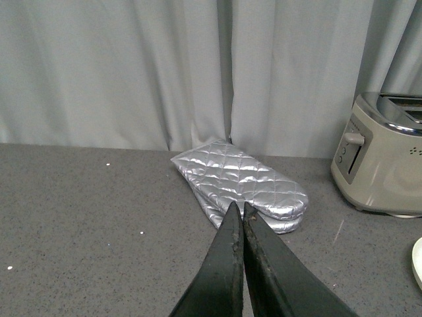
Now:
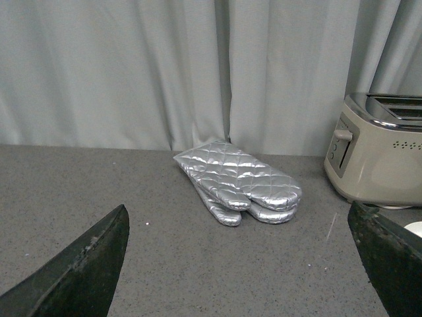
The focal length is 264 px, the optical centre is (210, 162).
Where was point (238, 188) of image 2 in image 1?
[239, 194]
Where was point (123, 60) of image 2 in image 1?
[117, 54]
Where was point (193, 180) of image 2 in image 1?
[191, 185]
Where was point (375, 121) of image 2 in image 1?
[390, 124]
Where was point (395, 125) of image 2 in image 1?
[412, 130]
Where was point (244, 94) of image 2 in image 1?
[247, 92]
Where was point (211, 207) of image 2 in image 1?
[211, 215]
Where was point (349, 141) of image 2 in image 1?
[360, 145]
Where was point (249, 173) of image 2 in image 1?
[251, 177]
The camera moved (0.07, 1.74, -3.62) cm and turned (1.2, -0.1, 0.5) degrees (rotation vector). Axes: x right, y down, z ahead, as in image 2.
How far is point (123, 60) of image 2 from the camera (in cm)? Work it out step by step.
In image 1: (117, 54)
Lens distortion: small
With the camera's turn undone = (117, 54) rotated by (-1.2, 0.1, -0.5) degrees = (117, 61)
Parallax in x = 117 - 123 = -6 px, too small to triangulate
Depth ≈ 56.5 cm
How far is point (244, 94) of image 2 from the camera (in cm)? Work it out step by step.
In image 1: (247, 92)
Lens distortion: small
With the camera's turn undone = (247, 92) rotated by (-1.2, 0.1, -0.5) degrees = (247, 98)
Parallax in y = 98 - 94 = 4 px, too small to triangulate
Depth ≈ 58.0 cm
